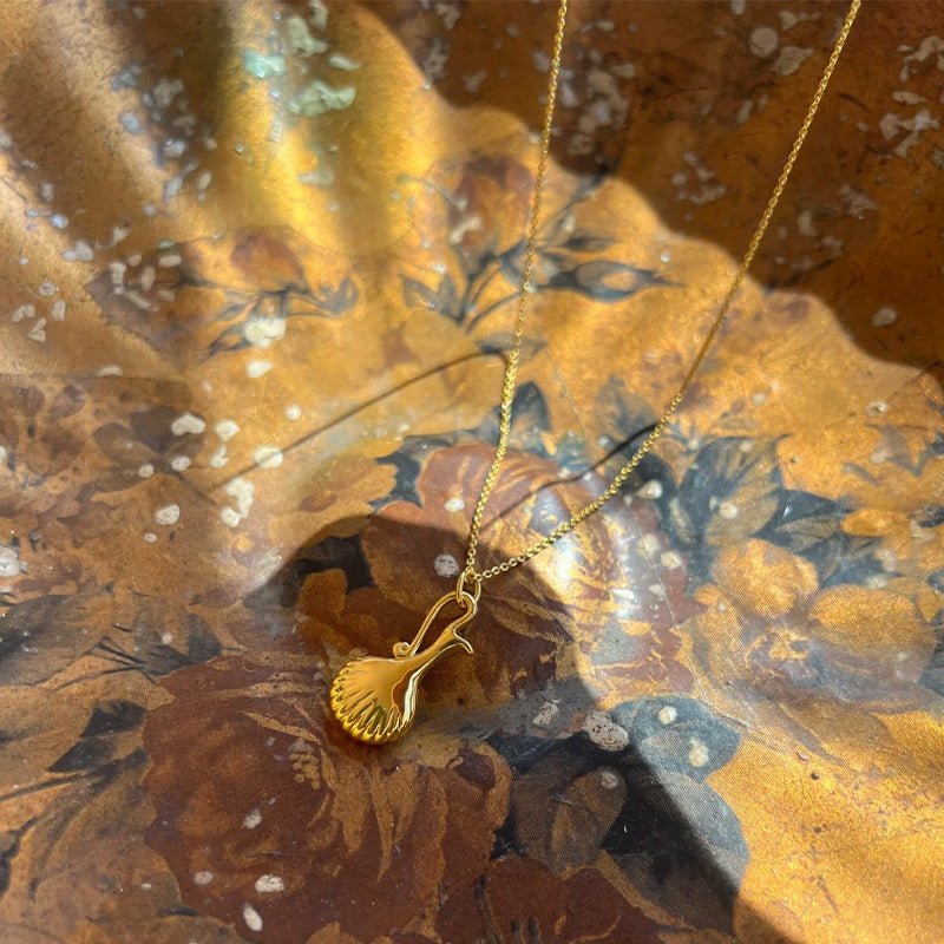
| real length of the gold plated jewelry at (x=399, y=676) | 2.5cm |
